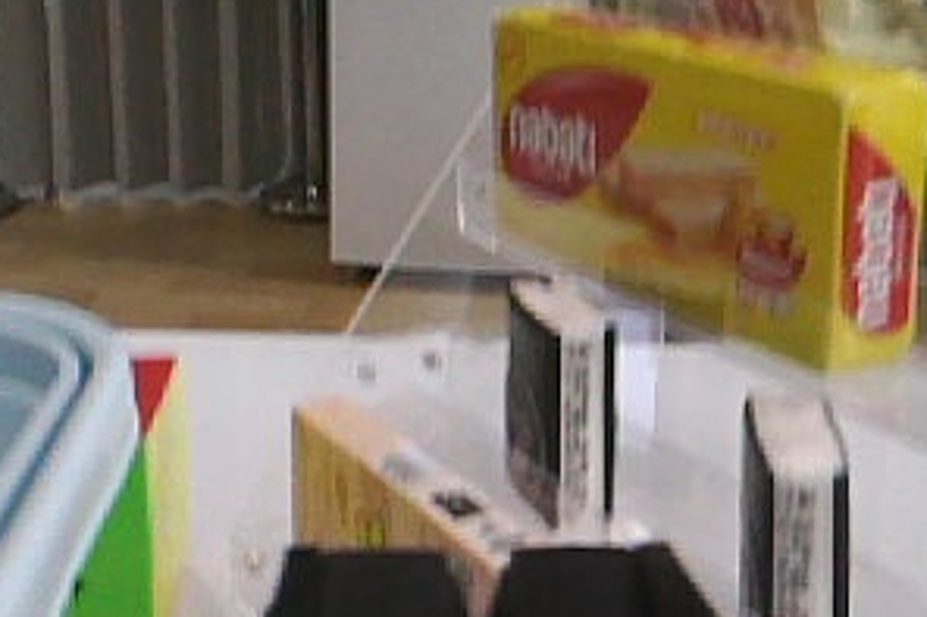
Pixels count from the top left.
width of the yellow Nabati box seen at column 728, row 180? Report lengths in inches. Leave out the unit. 3.7
Report the depth value at the yellow Nabati box seen at column 728, row 180. Report lengths in inches. Leave out the unit. 19.9
